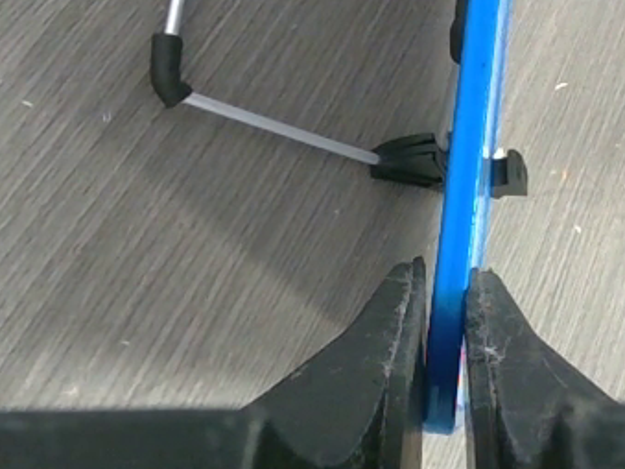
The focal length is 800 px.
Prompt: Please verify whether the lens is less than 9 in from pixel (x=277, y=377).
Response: no

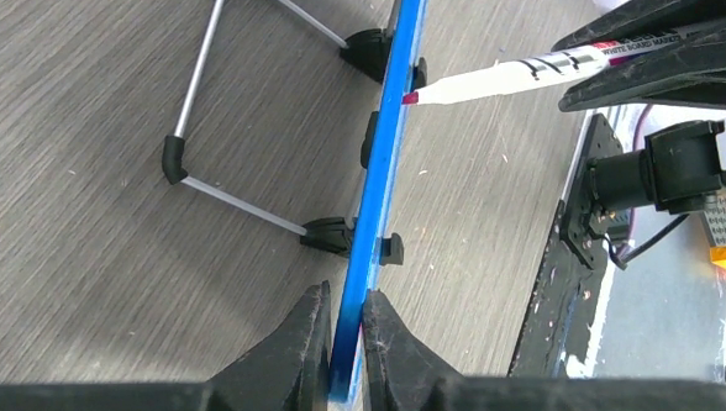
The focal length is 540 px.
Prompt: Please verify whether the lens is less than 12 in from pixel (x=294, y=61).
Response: no

